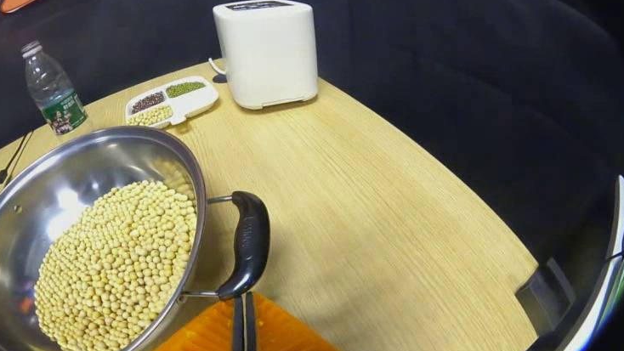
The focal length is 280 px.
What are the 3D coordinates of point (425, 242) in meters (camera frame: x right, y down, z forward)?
(0.099, 0.062, 0.211)

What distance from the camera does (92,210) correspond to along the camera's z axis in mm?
214

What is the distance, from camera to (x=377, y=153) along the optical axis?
296mm

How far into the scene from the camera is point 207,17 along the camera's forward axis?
0.53 m

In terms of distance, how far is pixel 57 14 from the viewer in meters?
0.30

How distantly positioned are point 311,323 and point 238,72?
0.32 meters

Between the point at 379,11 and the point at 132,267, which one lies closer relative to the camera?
the point at 132,267

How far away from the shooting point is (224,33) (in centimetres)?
28.3

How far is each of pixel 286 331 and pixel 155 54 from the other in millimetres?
699

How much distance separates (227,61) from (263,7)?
0.10m

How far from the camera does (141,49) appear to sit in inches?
19.64

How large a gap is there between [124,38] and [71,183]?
49.2cm

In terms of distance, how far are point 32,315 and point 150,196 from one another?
0.19m

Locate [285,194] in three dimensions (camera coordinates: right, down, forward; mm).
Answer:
(-25, 20, 252)

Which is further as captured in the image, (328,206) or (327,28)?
(327,28)

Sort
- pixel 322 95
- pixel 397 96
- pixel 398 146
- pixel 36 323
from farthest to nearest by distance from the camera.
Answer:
pixel 397 96 → pixel 322 95 → pixel 398 146 → pixel 36 323

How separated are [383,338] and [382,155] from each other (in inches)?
8.15

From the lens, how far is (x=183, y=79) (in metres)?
0.44

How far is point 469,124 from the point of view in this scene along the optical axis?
24.56 inches

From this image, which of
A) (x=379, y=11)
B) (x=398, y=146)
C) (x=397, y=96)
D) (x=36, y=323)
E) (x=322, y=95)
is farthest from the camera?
(x=397, y=96)

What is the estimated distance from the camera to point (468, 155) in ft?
2.23

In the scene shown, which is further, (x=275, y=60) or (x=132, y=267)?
(x=275, y=60)

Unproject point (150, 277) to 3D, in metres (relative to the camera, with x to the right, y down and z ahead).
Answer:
(-0.117, 0.090, 0.166)
